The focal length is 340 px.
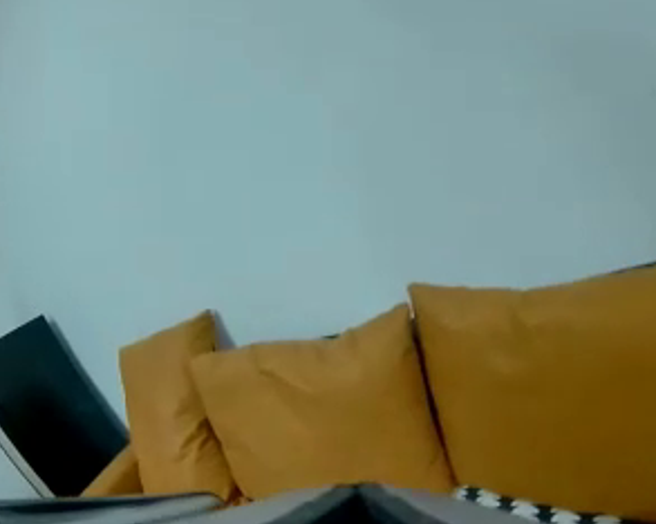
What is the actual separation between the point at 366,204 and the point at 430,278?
0.19 m

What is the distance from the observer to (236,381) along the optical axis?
2.059 feet

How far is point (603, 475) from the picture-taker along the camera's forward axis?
0.995ft

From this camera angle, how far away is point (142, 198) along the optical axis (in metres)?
0.81

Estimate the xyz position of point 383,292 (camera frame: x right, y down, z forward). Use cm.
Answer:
(11.2, 6.0, 66.8)

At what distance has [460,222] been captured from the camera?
0.58 m

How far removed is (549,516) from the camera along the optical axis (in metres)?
0.36

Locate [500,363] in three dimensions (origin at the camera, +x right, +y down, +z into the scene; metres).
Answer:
(0.227, 0.130, 0.396)

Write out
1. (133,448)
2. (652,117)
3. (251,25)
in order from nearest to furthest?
(652,117) → (251,25) → (133,448)

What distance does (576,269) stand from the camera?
1.707 ft

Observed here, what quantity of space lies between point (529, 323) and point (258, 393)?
0.48 meters

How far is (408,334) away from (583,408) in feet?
0.87

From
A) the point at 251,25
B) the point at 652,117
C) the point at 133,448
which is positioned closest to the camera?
the point at 652,117

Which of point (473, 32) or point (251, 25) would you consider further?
point (251, 25)

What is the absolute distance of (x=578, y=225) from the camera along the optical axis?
499 mm

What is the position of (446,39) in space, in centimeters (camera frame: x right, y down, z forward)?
(18.2, -36.8, 49.3)

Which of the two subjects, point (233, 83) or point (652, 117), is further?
point (233, 83)

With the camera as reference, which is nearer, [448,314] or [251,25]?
[448,314]

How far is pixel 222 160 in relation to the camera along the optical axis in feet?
2.31

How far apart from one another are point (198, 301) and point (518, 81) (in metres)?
0.83

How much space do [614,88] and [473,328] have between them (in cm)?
45.7

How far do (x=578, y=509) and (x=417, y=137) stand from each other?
65.1cm

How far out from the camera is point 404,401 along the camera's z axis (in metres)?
0.48
